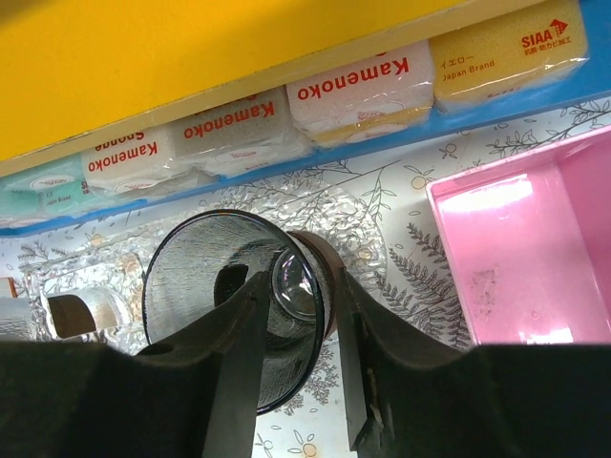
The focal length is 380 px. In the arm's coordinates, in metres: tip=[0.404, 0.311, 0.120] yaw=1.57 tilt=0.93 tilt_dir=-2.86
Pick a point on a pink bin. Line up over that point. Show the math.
Pink bin: pixel (525, 218)
Spot straight below the gripper: (358, 264)
Error right in the image ~ 0.096 m
Error up in the image ~ 0.028 m
Image right, in the arm's axes = (cos(yaw), sin(yaw)) = (cos(1.57), sin(1.57)) = (0.001, 1.000)
Image up, in the arm's axes = (-sin(yaw), cos(yaw)) = (-1.000, 0.001)
Move = error right * image right + error up * image up = 0.096 * (0.001, 1.000) + 0.028 * (-1.000, 0.001) = (-0.028, 0.096) m
Goal = tip + move = (0.404, 0.311) + (-0.028, 0.096) = (0.376, 0.407) m
Distance to move = sqrt((-0.028)**2 + 0.096**2) = 0.100 m
Already lined up (within 0.02 m)? 0.100 >= 0.02, so no
